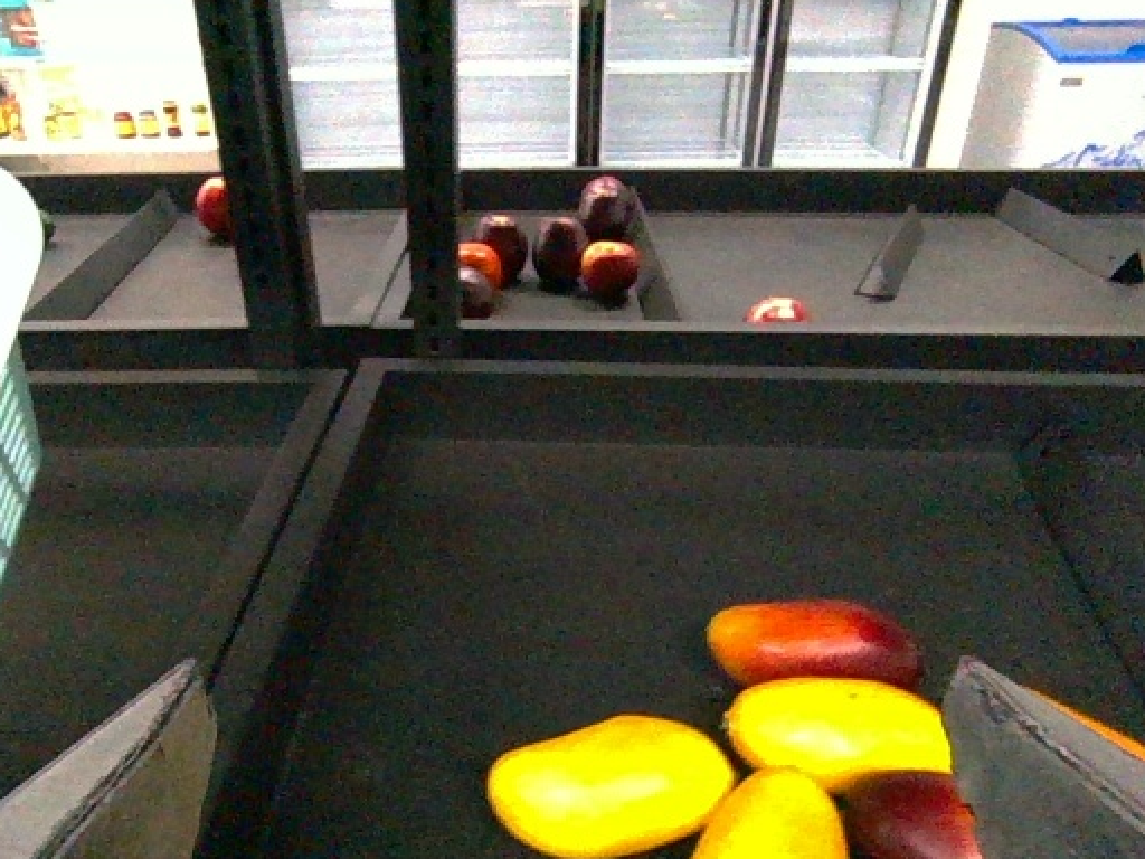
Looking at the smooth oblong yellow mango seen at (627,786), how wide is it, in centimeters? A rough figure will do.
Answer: 7 centimeters
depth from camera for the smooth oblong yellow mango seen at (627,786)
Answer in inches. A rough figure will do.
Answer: 18 inches
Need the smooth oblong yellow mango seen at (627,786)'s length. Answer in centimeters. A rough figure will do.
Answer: 13 centimeters
